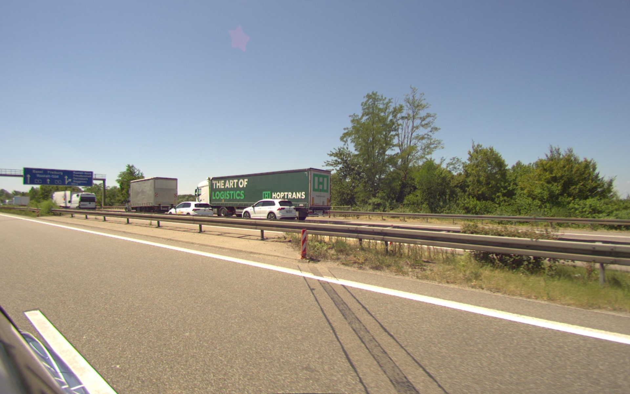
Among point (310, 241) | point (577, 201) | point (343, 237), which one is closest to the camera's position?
point (343, 237)

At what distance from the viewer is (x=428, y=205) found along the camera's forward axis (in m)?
29.6

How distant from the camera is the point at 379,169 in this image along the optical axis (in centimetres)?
3370

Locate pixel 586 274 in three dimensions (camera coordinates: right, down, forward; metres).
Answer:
(4.74, 1.31, 5.61)

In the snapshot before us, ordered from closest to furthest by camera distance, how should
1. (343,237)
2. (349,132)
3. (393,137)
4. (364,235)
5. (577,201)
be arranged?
(364,235) → (343,237) → (577,201) → (349,132) → (393,137)

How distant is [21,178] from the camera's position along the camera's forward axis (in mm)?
68380

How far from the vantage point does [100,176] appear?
79202mm

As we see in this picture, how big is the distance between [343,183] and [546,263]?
19.3 m

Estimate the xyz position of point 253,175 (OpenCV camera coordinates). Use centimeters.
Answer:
(-495, -171, 2880)

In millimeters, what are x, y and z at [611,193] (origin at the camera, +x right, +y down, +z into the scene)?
(21441, -168, 23268)

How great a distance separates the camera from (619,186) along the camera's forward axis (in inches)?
897

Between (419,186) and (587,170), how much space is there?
11561 millimetres

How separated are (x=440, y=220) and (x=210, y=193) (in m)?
22.1

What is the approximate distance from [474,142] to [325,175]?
1516cm

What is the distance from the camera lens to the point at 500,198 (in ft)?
87.7

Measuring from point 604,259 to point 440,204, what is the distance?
2432cm

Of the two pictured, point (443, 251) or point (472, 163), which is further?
point (472, 163)

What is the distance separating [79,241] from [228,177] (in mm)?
19668

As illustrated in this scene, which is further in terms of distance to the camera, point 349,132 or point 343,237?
point 349,132

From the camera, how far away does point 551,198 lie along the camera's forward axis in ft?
77.4

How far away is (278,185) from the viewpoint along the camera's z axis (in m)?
26.8

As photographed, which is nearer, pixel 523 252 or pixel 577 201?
pixel 523 252

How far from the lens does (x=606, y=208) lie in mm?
21458
